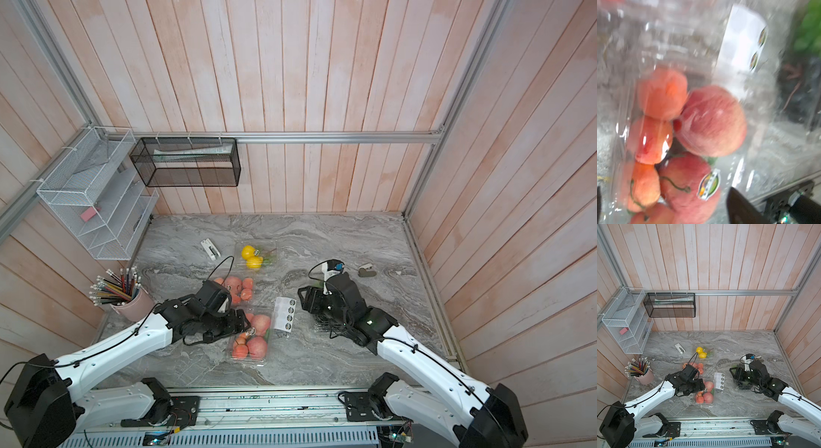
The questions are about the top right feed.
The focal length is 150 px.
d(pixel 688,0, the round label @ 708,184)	6.6 inches
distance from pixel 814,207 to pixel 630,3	19.6 inches
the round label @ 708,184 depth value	6.0 inches
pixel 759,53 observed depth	9.3 inches
